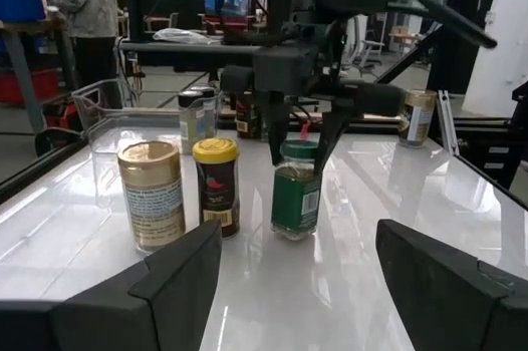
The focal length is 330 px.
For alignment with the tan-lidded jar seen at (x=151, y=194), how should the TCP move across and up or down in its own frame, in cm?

It's 12.6 centimetres left and 6.7 centimetres down in the gripper's frame.

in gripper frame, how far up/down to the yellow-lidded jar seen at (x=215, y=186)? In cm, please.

The gripper should go 7.3 centimetres down.

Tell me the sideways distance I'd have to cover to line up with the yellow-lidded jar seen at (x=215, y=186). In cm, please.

It's 7.0 centimetres left.

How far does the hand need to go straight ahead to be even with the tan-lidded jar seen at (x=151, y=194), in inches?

7.5 inches from the fingertips.

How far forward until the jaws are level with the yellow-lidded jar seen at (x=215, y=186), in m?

Looks like 0.226 metres.

